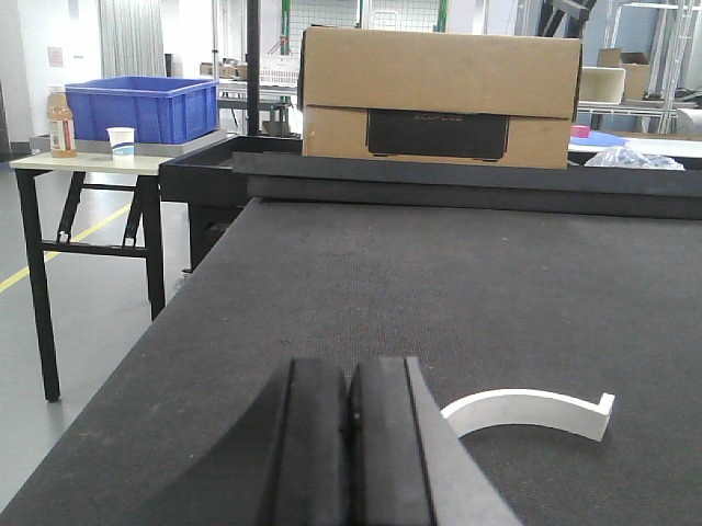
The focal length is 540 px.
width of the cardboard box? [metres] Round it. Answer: 0.2
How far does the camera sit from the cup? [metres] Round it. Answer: 1.4
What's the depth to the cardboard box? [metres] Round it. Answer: 0.9
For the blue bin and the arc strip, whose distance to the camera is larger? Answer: blue bin
